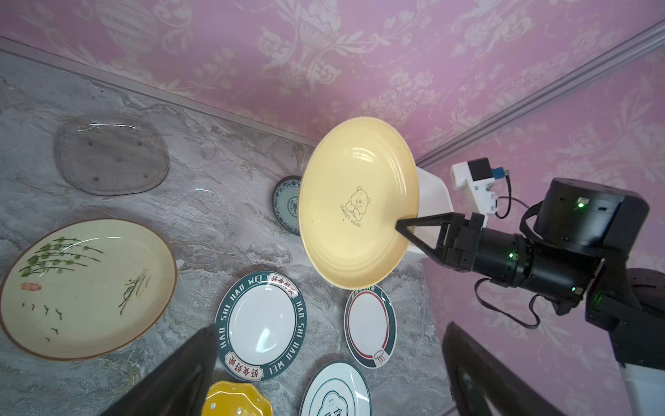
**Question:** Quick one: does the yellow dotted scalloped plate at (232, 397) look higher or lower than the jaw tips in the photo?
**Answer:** The yellow dotted scalloped plate at (232, 397) is lower in the photo.

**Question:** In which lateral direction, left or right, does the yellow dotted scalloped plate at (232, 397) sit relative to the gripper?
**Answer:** Left for the yellow dotted scalloped plate at (232, 397).

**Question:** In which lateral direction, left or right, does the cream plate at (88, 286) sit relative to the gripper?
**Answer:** Left for the cream plate at (88, 286).

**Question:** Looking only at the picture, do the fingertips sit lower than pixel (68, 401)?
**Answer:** No.

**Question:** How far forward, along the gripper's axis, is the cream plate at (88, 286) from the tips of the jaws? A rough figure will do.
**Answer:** About 20cm along the axis.

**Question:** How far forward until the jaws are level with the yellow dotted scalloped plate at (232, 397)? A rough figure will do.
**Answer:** Around 15cm to go.

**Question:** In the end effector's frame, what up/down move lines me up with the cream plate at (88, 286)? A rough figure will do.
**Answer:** Shift 17cm down.

